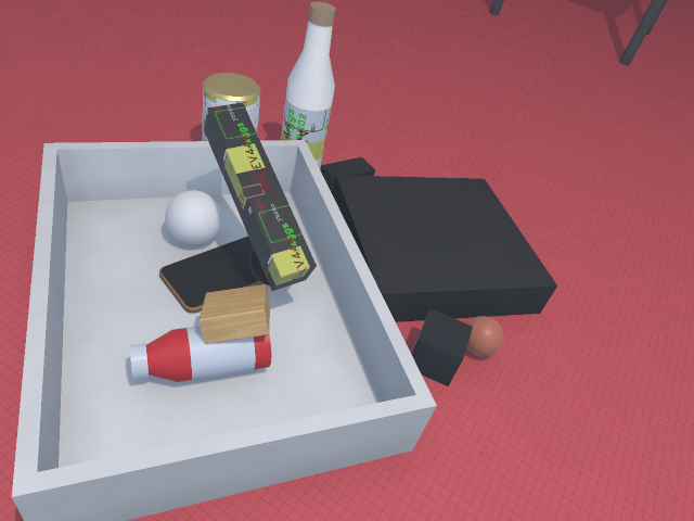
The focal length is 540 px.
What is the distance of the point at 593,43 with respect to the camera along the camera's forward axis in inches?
59.32

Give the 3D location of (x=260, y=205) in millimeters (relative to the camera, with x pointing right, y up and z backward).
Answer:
(-83, 53, -520)

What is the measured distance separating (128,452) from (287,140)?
1.355 ft

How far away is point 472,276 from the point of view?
1.979 ft

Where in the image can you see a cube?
[440, 346]

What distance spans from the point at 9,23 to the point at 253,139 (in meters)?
0.700

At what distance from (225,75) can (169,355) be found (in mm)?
412

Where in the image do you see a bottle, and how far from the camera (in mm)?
(197,356), 467 mm

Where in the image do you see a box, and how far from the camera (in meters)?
[441, 246], 0.632 meters

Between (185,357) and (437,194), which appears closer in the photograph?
(185,357)

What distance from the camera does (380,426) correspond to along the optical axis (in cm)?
43.0

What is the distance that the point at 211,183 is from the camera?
684mm

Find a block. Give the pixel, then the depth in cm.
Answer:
[235, 314], 46.2 cm

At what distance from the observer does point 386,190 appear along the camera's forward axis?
69.6cm

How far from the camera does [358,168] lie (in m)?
0.751

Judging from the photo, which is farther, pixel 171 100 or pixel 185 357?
pixel 171 100

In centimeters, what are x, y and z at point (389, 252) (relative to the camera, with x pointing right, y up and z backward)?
(4.8, 0.9, -60.7)

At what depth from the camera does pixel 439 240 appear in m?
0.640

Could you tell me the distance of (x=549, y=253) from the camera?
29.39 inches

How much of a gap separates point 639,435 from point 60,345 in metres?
0.567

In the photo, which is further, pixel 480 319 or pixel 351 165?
pixel 351 165
